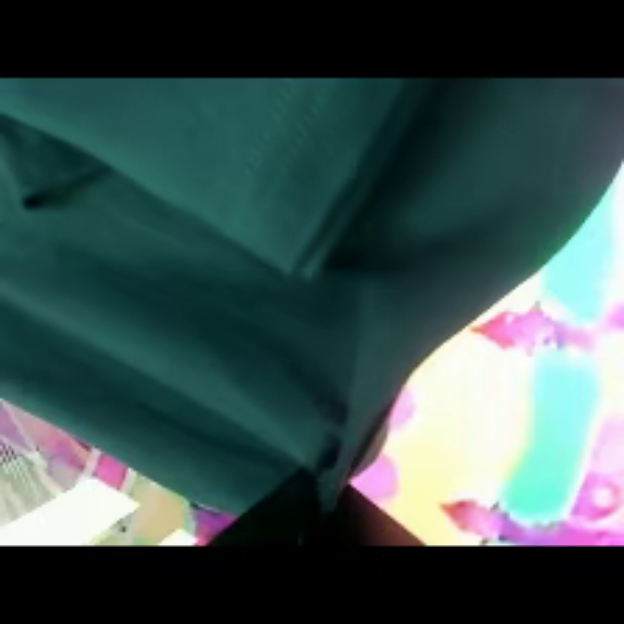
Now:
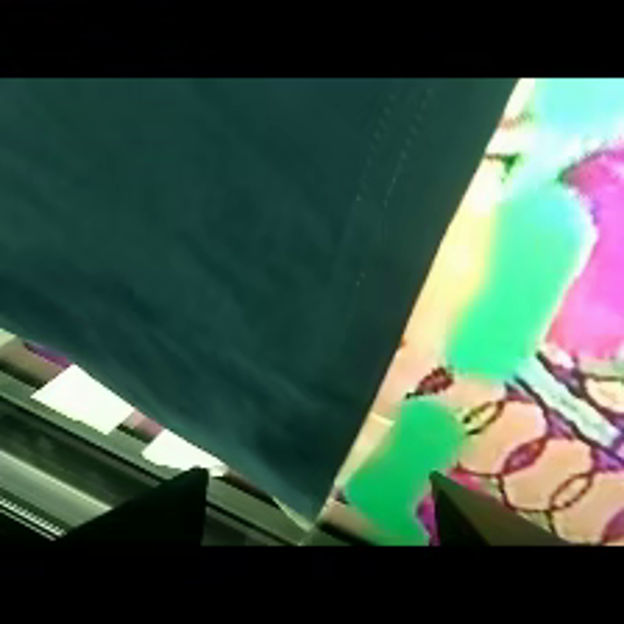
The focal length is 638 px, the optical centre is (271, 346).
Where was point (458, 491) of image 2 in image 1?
on the gripper
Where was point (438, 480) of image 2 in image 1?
on the gripper
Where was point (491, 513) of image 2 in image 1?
on the gripper
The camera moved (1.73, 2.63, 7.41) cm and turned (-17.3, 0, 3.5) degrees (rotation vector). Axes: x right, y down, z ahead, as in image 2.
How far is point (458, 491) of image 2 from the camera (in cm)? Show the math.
In image 1: it moves with the camera, so can't triangulate
Depth by eye ≈ 14.6 cm
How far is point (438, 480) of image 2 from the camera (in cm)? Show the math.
In image 1: it moves with the camera, so can't triangulate
Depth by eye ≈ 15.6 cm
